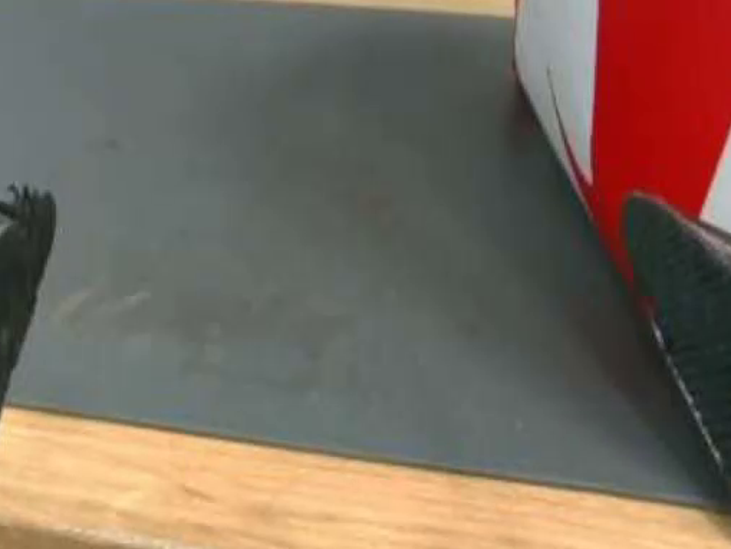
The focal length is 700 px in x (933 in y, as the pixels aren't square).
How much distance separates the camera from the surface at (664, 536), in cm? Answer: 20.6
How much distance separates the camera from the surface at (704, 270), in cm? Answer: 11.2
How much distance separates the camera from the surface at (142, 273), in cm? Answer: 26.3
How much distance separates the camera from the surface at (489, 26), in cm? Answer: 52.2
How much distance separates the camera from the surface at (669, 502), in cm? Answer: 21.3
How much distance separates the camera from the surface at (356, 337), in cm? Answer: 24.8
